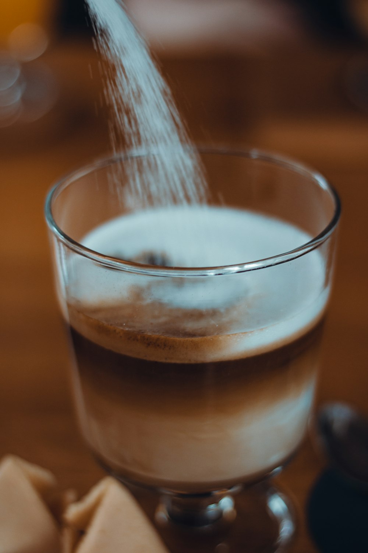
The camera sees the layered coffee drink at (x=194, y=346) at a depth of 0.25 m.
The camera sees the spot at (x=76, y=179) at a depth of 0.30 m.
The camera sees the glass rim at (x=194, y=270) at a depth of 0.24 m.
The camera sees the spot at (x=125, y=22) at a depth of 0.26 m.
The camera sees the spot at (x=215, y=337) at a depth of 0.25 m.
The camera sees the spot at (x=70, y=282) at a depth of 0.27 m.
